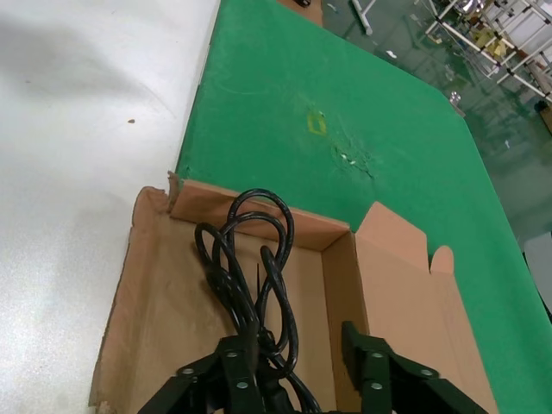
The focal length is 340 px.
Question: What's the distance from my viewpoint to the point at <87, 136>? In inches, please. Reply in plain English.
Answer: Close to 12.8 in.

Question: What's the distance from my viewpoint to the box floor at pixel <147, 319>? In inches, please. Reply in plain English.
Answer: Close to 10.3 in.

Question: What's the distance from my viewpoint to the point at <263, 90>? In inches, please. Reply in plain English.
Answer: Close to 19.0 in.

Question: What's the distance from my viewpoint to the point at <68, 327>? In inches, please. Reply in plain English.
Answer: Close to 9.6 in.

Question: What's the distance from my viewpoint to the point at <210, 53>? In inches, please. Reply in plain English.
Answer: Close to 18.6 in.

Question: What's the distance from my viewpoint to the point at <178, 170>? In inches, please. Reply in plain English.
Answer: Close to 13.8 in.

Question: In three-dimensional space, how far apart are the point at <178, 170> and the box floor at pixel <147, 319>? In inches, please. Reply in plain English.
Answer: Around 6.1 in, point to point.

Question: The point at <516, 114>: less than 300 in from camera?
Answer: Yes

